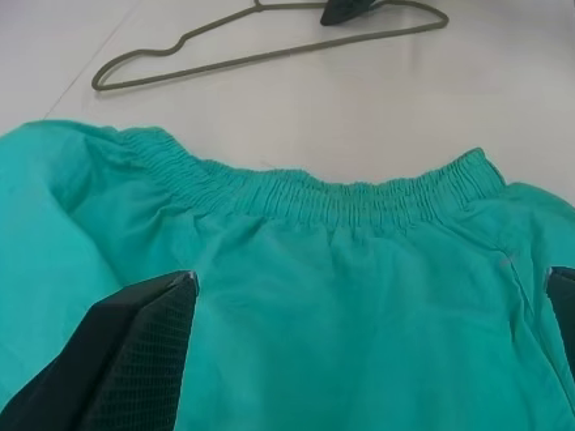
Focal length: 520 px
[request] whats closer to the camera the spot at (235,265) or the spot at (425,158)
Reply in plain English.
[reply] The spot at (235,265) is nearer the lens.
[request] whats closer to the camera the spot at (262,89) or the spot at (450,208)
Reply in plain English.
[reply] The spot at (450,208) is nearer the lens.
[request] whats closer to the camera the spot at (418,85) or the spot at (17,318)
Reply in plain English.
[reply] The spot at (17,318) is nearer the lens.
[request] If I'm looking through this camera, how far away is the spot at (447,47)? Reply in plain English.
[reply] I'd say 37.9 centimetres.
